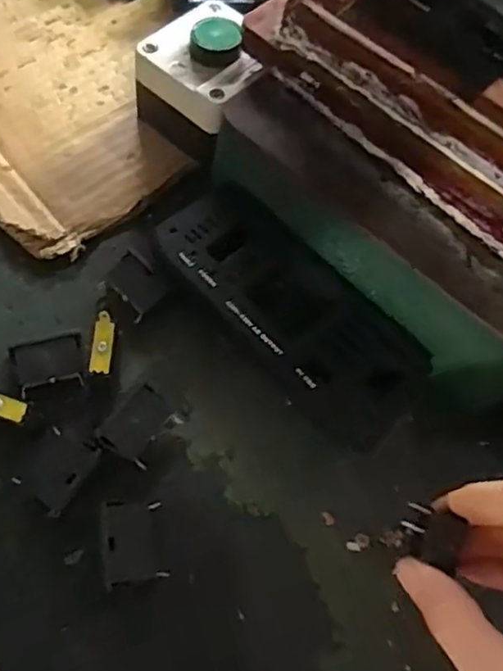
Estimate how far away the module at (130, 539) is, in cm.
27.8
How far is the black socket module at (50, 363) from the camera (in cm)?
31.7
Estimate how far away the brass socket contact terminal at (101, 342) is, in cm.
30.9
